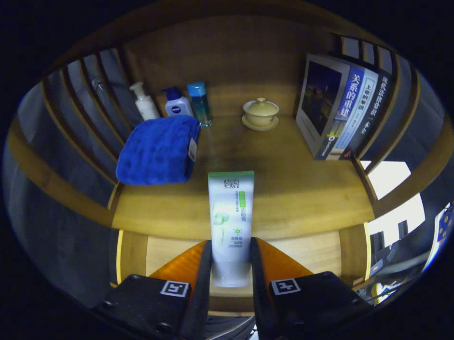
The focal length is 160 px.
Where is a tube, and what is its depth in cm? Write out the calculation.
Position in the image: (229, 184)
Edge pixels: (211, 228), (251, 228)
Apparent span = 251 - 211 = 40 px
True span ~ 3.3 cm
Distance = focal length * true span / apparent span = 160 * 3.3 / 40 = 13.2 cm
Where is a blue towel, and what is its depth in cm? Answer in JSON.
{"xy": [155, 162], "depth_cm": 28.6}
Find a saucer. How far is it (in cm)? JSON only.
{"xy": [270, 127], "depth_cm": 37.3}
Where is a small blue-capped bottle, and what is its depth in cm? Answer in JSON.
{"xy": [195, 87], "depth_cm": 29.9}
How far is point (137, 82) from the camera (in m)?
0.278
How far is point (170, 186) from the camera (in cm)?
31.5
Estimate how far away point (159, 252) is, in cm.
34.2
